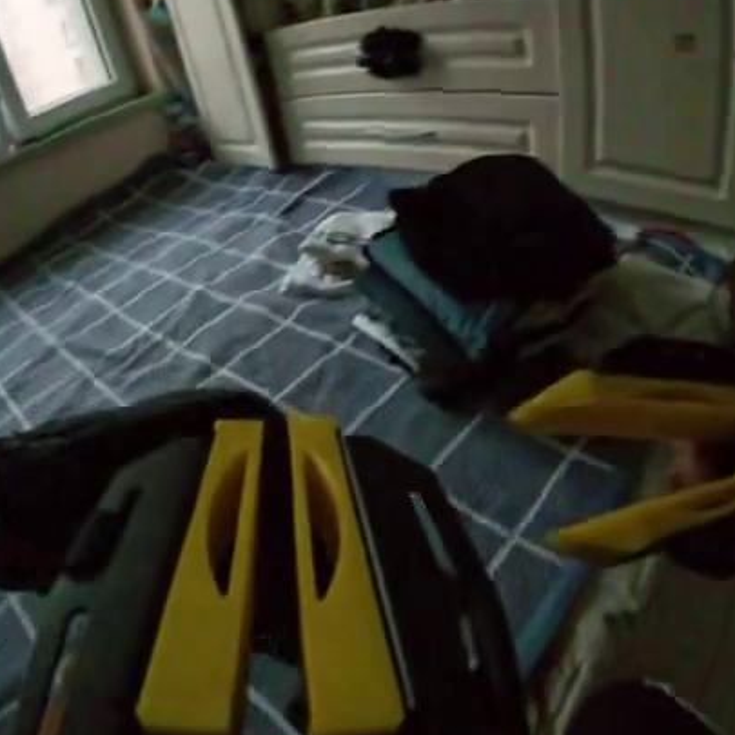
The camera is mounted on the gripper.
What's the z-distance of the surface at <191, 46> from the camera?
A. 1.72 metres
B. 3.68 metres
A
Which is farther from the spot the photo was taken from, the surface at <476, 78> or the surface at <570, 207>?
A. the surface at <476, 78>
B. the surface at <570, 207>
A
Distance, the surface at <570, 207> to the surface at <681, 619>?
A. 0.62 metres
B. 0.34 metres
A
